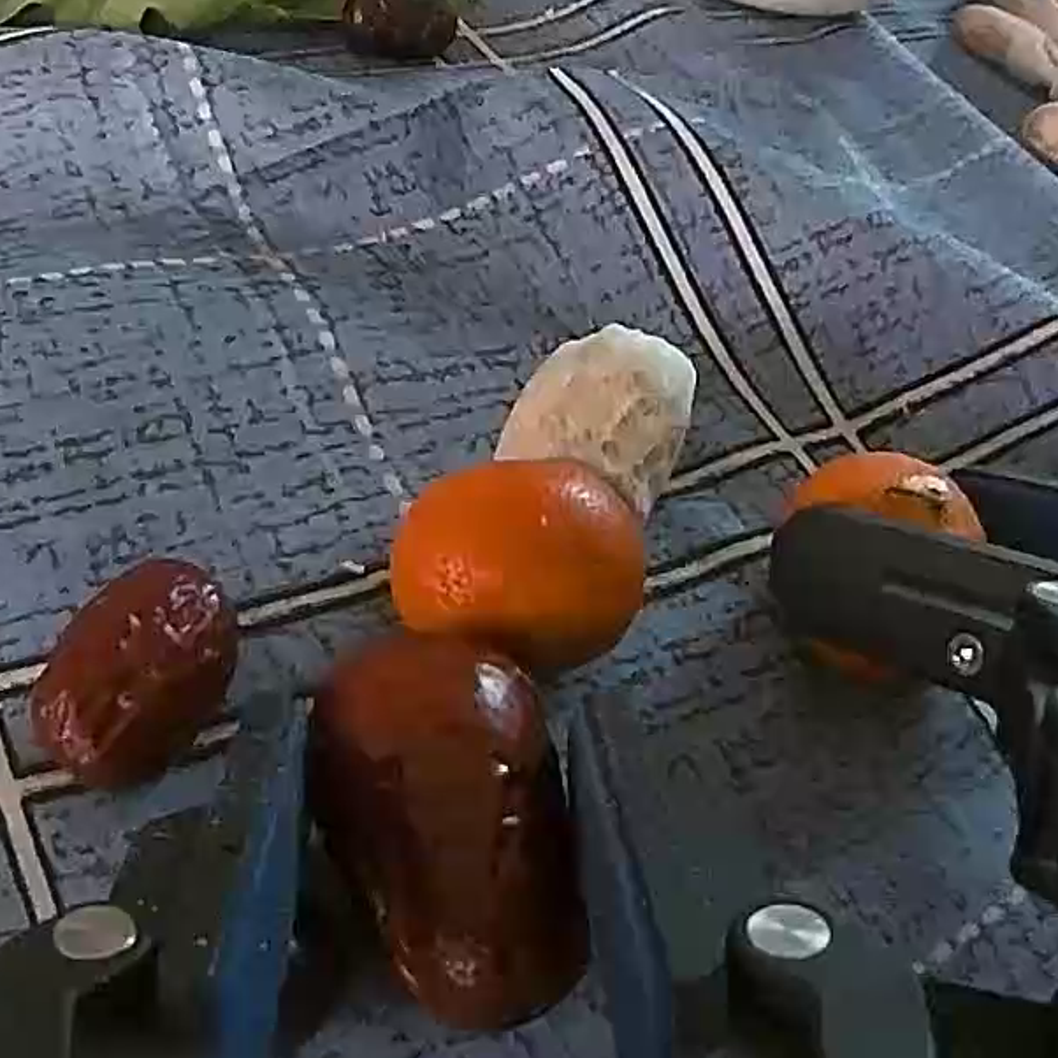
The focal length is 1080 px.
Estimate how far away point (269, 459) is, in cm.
16.5
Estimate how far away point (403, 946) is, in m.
0.107
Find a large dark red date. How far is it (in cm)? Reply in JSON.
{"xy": [452, 830], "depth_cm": 10.7}
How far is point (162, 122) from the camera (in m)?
0.199
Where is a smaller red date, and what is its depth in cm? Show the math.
Location: (136, 672)
Opposite edges: (74, 612), (197, 735)
Size in pixels = √((197 − 74)² + (735 − 612)²) = 174 px
Actual size ≈ 2.1 cm
Distance from the camera = focal length × actual size ÷ size in pixels = 1080 × 2.1 ÷ 174 = 13.0 cm
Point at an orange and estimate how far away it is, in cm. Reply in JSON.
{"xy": [519, 563], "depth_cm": 13.0}
